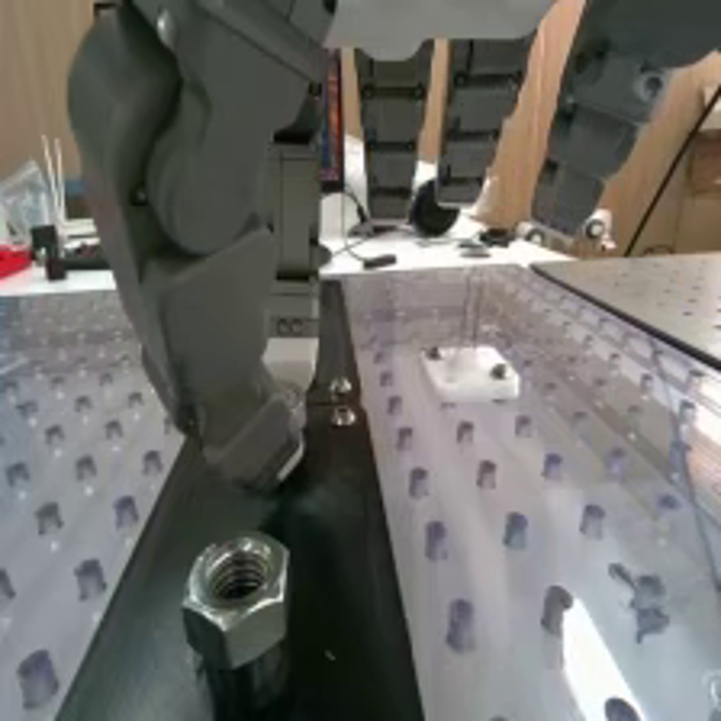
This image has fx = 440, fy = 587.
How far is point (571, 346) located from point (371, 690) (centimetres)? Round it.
21 cm

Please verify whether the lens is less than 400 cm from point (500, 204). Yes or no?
yes

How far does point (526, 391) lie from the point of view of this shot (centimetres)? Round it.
20 cm

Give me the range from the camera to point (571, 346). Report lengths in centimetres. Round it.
25 cm

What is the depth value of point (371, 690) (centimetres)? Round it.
8 cm

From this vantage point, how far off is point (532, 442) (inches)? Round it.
7 in

